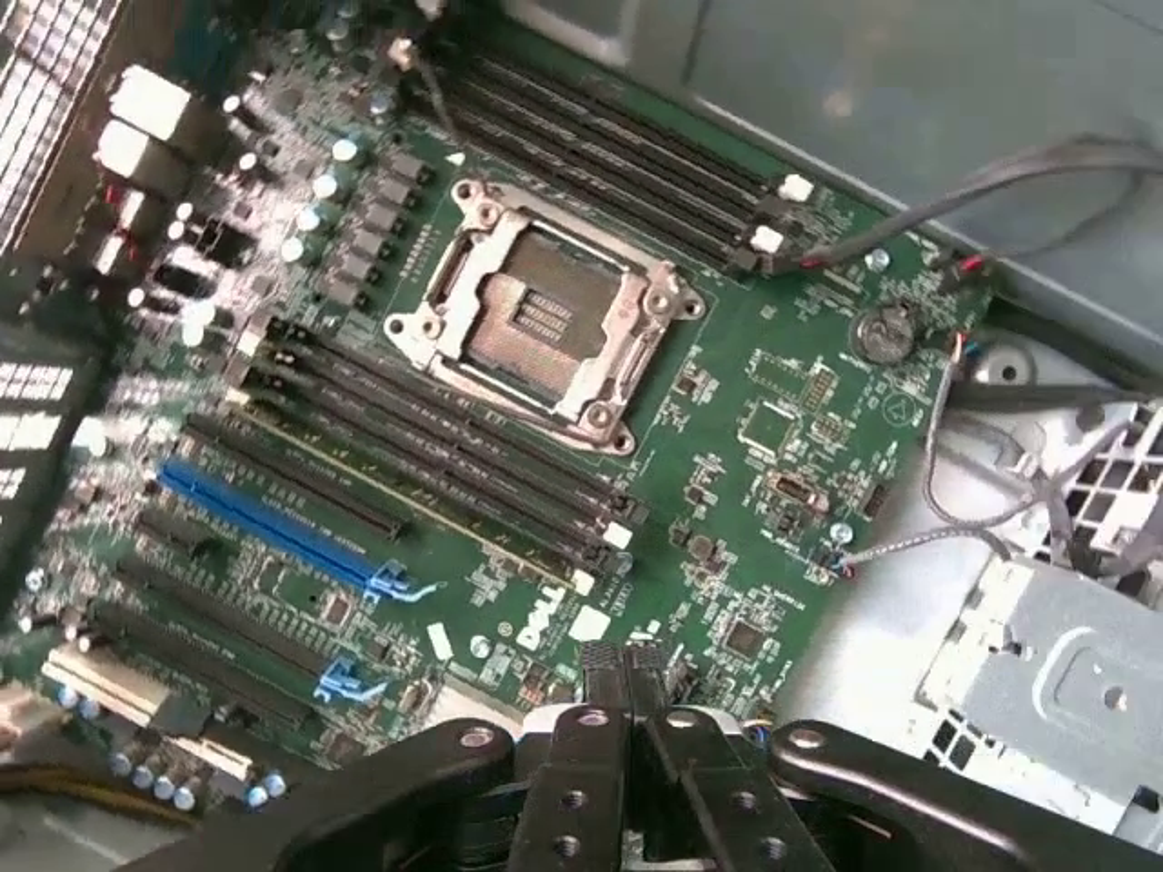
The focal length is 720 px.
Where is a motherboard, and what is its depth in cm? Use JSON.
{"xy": [478, 398], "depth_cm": 26.6}
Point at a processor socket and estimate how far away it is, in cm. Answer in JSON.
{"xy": [542, 318], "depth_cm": 26.4}
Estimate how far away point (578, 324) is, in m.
0.263
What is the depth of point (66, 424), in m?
0.270
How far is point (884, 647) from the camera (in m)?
0.279
